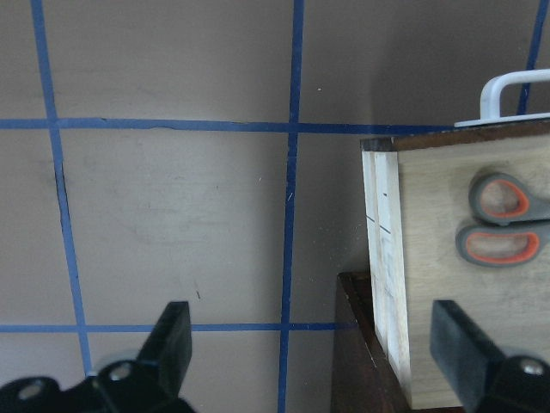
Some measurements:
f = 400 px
Q: If I wanted my jaws lined up with the scissors, how far would I slide sideways (centimeters)? Answer in a sentence.
A: The left/right gap between the gripper fingers and the scissors measures 16.7 cm right.
Q: Is the scissors still farther away than 30 cm along the line the tool tip is pointing? True or false?
A: false
Q: Based on the wrist camera, what up or down move of the end effector aligns it with the scissors (centimeters)? Answer in a sentence.
A: In the tool frame, the up-or-down offset from the tool line to the scissors is 0.7 cm up.
